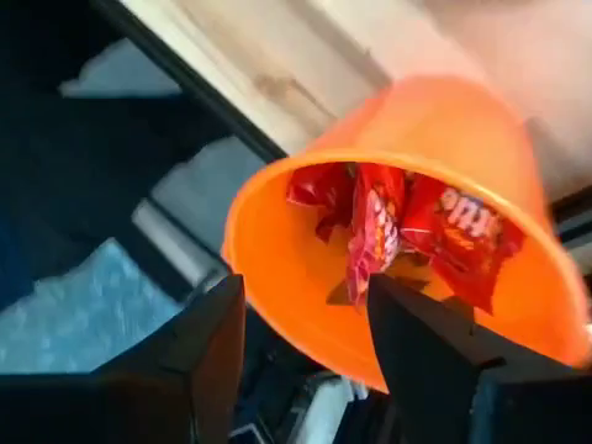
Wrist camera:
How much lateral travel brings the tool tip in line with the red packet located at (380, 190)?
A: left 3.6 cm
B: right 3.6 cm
B
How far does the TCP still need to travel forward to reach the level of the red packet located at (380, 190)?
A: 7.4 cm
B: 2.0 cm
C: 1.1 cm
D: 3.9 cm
A
